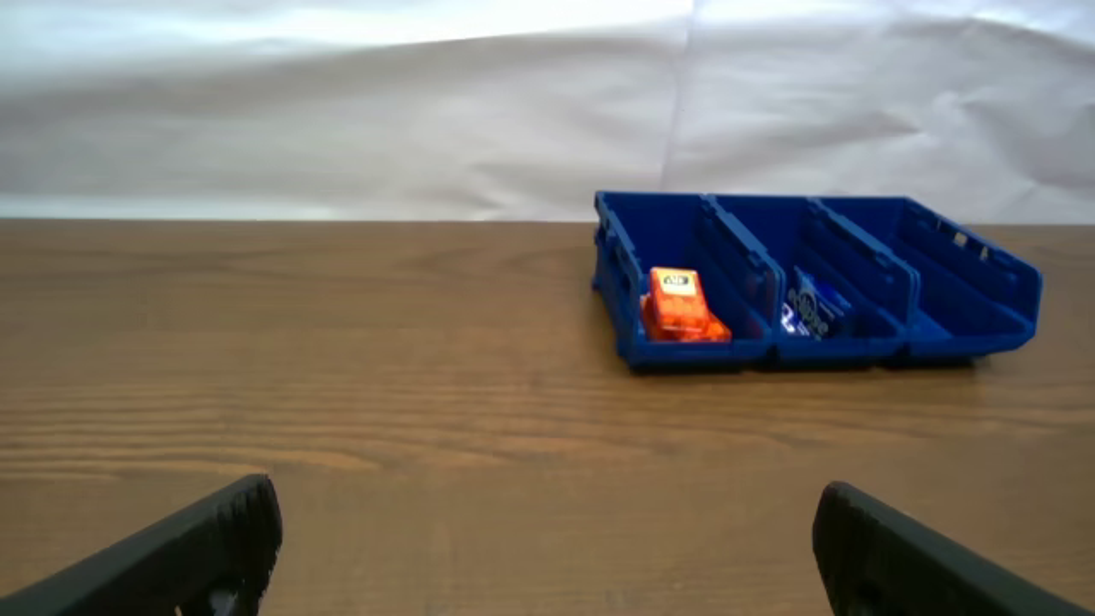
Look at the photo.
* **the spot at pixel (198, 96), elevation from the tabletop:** 0.126 metres.
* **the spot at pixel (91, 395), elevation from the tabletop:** 0.000 metres.
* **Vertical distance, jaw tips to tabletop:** 0.167 metres.
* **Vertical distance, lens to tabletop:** 0.249 metres.
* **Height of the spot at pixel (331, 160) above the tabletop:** 0.069 metres.
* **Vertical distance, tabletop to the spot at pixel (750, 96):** 0.149 metres.
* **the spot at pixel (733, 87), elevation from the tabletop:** 0.156 metres.
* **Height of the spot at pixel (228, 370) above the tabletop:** 0.000 metres.
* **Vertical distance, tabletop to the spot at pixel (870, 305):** 0.047 metres.
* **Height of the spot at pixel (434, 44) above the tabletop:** 0.180 metres.
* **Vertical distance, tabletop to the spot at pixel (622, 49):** 0.185 metres.
